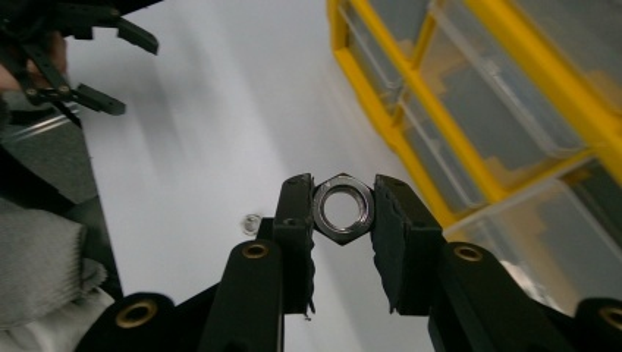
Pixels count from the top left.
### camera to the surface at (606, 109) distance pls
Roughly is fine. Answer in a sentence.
It's 13 cm away.

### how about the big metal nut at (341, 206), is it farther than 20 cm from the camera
yes

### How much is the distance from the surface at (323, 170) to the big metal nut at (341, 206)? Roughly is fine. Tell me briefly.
roughly 5 cm

